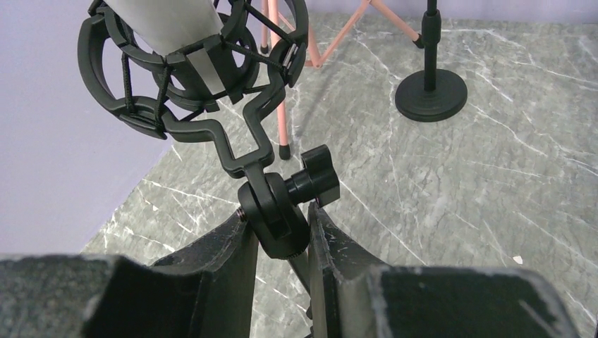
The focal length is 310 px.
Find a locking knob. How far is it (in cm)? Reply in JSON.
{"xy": [314, 179], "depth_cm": 10.2}
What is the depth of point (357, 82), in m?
0.579
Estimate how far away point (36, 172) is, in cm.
49.3
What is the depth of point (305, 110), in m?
0.586
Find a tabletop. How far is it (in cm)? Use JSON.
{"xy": [459, 183], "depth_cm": 41.1}
